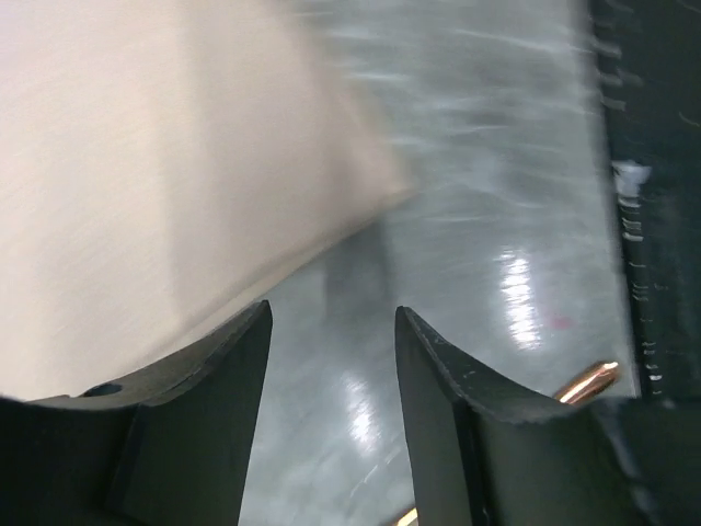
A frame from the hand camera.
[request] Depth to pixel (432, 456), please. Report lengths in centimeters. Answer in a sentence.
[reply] Pixel (432, 456) sits 8.5 centimeters from the camera.
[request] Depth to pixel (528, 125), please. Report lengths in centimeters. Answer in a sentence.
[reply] Pixel (528, 125) sits 19.0 centimeters from the camera.
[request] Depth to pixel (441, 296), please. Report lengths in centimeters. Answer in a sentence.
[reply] Pixel (441, 296) sits 20.0 centimeters from the camera.
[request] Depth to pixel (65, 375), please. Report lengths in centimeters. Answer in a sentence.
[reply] Pixel (65, 375) sits 23.2 centimeters from the camera.
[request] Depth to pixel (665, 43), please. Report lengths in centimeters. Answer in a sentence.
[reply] Pixel (665, 43) sits 17.8 centimeters from the camera.
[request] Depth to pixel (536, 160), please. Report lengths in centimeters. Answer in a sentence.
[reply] Pixel (536, 160) sits 19.0 centimeters from the camera.
